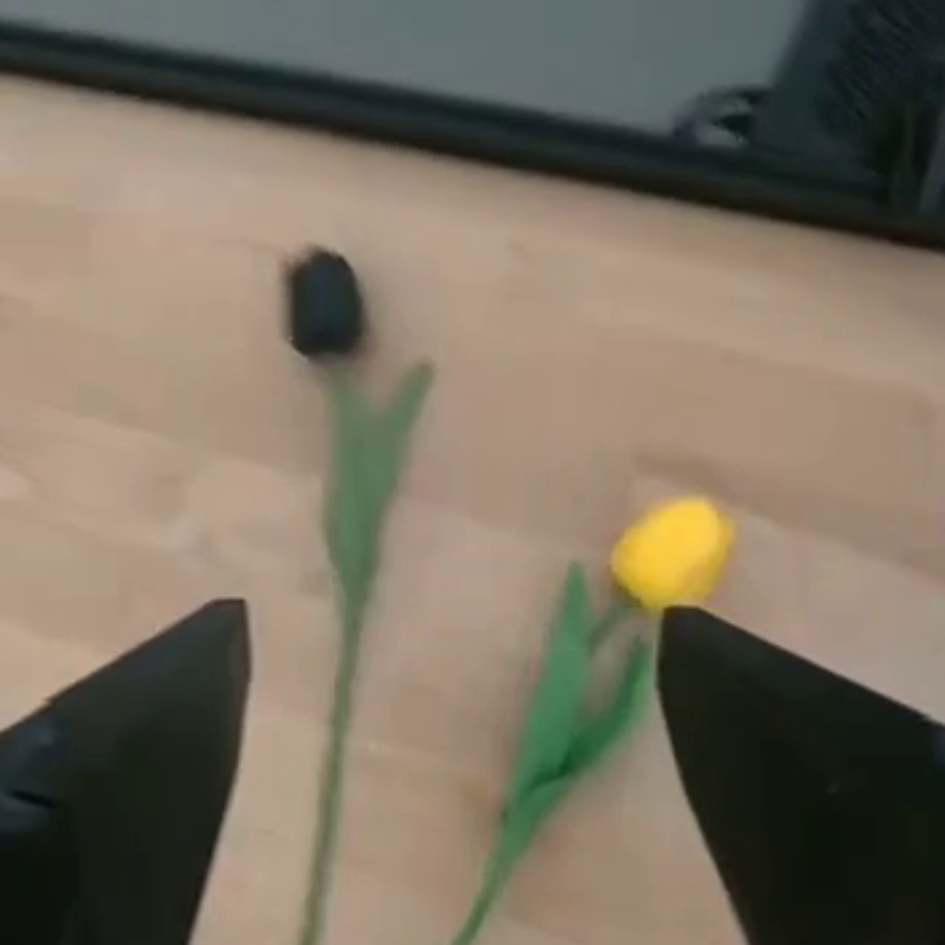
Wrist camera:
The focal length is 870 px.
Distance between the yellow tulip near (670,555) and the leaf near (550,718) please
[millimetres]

76 millimetres.

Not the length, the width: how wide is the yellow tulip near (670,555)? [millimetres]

44 millimetres.

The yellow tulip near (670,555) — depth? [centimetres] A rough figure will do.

31 centimetres.

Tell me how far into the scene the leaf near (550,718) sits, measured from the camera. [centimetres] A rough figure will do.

32 centimetres.

